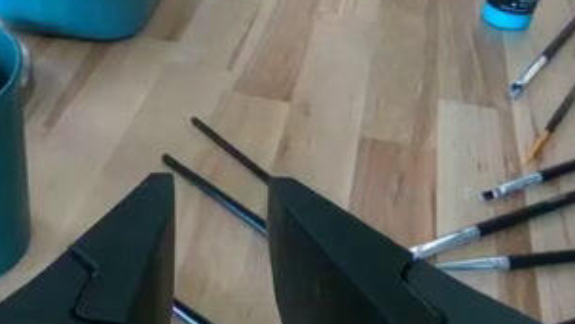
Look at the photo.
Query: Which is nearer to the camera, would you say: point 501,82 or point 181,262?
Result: point 181,262
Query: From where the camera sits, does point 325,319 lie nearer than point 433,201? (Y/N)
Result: Y
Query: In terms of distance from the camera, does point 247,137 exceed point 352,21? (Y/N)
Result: N
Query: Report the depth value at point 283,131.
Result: approximately 37.3 cm
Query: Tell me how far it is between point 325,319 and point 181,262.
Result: approximately 22.4 cm
